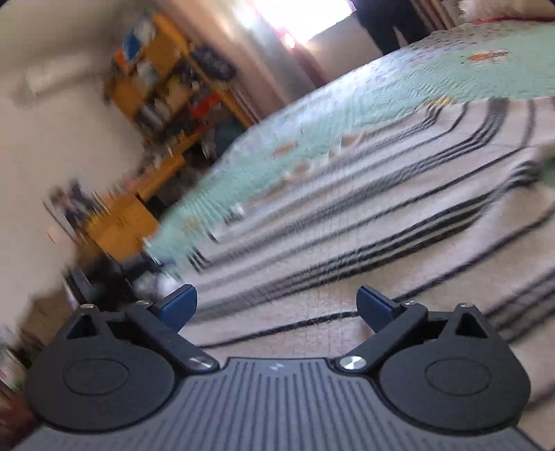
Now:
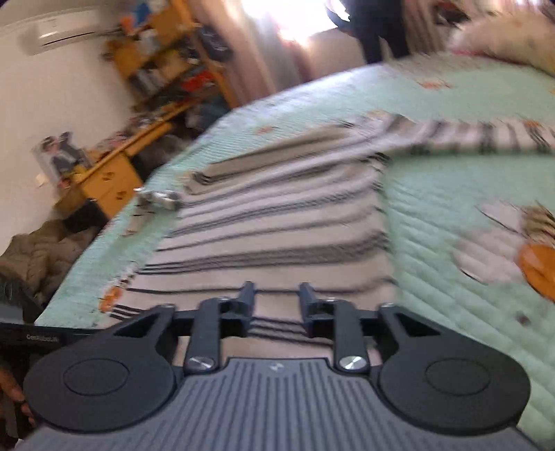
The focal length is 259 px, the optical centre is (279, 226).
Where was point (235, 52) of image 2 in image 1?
[238, 68]
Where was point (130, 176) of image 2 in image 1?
[146, 218]
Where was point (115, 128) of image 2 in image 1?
[128, 168]
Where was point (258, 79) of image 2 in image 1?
[269, 93]
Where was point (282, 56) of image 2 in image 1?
[289, 64]
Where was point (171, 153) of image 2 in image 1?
[188, 188]
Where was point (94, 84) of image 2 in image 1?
[97, 126]
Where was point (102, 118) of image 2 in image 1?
[112, 160]
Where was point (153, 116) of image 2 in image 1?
[164, 150]
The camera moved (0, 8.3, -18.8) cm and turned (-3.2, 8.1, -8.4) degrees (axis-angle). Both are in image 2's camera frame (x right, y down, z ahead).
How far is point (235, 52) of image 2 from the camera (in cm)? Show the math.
Same point in image 1: (238, 68)
Lens distortion: too large to triangulate
Depth by eye ≈ 201.8 cm
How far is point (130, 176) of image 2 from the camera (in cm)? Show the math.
Same point in image 1: (146, 218)
Lens distortion: too large to triangulate
Depth by eye ≈ 153.6 cm
